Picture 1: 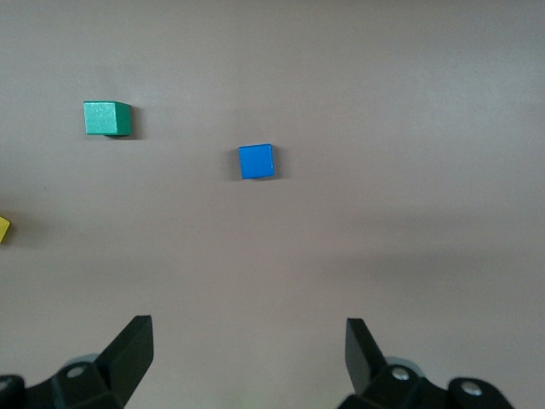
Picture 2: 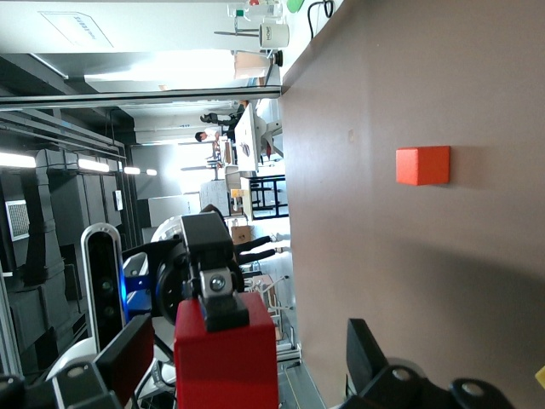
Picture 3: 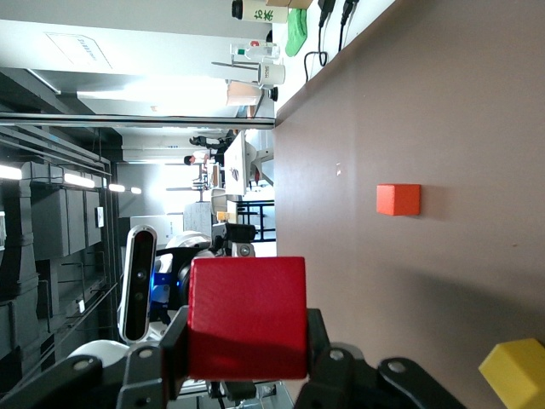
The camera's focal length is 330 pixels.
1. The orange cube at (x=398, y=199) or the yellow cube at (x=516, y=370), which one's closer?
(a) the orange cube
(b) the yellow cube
(b)
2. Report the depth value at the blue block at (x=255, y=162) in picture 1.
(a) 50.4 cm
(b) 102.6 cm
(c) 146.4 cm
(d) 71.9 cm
(a)
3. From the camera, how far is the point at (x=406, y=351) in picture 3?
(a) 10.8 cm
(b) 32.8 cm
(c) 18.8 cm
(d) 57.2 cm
(d)
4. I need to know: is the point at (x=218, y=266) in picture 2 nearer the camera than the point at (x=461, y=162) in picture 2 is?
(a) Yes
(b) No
(a)
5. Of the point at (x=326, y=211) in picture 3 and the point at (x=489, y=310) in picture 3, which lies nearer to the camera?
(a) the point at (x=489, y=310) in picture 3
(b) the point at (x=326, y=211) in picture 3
(a)
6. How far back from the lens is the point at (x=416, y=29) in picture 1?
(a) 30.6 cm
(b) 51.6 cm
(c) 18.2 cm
(b)
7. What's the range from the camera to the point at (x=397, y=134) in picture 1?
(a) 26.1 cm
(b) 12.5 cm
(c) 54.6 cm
(c)
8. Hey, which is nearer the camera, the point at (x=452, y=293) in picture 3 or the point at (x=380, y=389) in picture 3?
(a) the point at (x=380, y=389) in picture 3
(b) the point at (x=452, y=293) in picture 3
(a)
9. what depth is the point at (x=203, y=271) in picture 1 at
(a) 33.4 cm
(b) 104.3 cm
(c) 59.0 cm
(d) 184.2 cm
(c)
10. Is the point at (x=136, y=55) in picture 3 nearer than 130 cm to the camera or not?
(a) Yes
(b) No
(b)
